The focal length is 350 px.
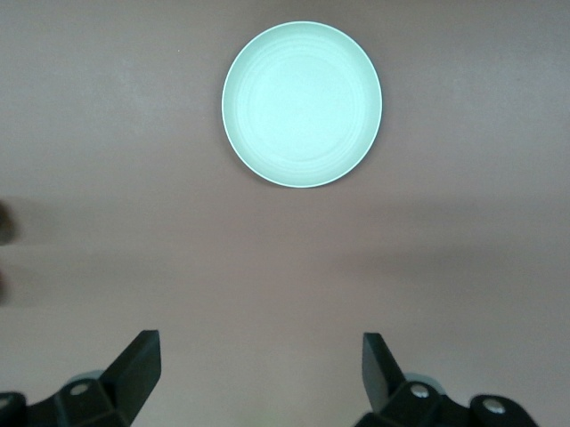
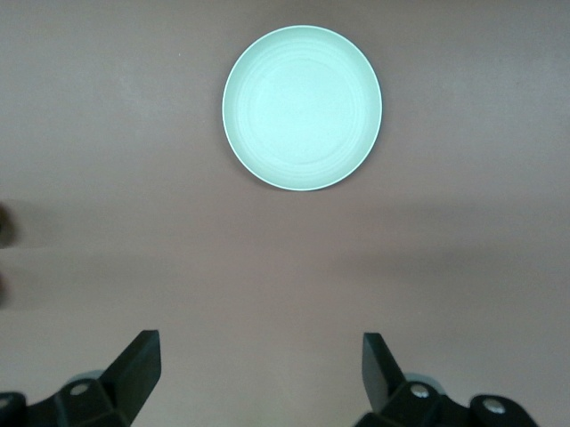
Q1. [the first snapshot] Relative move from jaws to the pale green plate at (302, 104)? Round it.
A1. 4 centimeters right, 18 centimeters up, 36 centimeters forward.

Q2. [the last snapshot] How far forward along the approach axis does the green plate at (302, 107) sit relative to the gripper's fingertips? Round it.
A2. 36 centimeters.

